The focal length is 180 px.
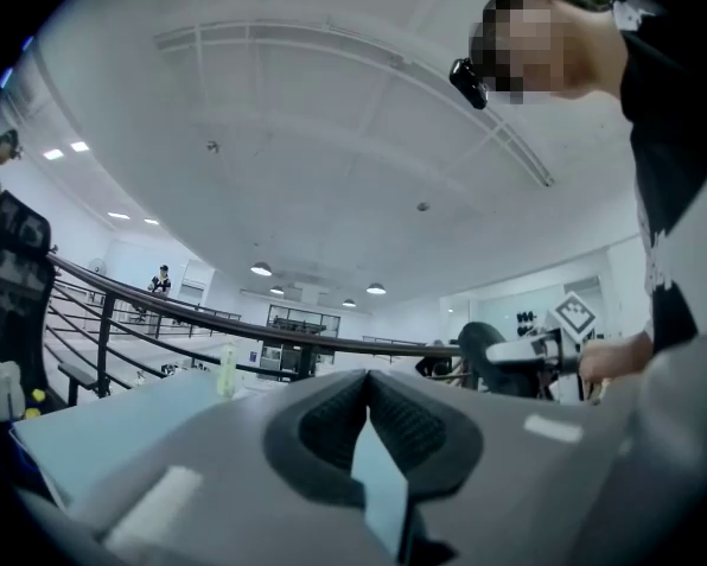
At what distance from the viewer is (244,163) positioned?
2.675 metres

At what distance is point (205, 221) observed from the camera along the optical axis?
3347 millimetres

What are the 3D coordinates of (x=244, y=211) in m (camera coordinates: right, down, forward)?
(-2.712, -1.759, 3.938)

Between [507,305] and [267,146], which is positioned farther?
[507,305]

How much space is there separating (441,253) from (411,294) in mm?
1581

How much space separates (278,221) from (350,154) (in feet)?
8.768

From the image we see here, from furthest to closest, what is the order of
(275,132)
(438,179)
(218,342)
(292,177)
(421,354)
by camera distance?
(218,342), (292,177), (438,179), (275,132), (421,354)

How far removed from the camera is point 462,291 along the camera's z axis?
3542 millimetres

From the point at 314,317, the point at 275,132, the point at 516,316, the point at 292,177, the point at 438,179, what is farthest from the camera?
the point at 314,317

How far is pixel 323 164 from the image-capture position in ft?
8.957

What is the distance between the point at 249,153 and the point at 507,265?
499.2cm

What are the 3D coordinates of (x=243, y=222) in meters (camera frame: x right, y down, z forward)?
(-2.977, -1.625, 4.325)

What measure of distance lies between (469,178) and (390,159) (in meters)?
1.380

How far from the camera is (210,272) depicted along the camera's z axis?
501.8cm

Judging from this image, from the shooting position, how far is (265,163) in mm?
2719

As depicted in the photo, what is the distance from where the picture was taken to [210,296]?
4941 millimetres

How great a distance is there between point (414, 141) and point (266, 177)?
8.994ft

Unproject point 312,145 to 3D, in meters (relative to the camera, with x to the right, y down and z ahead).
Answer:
(-0.666, -2.159, 2.380)

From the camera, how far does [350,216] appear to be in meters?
3.940

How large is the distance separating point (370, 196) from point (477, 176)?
1.972 m

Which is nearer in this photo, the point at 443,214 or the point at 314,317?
the point at 443,214

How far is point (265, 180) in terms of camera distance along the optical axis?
310.8 centimetres
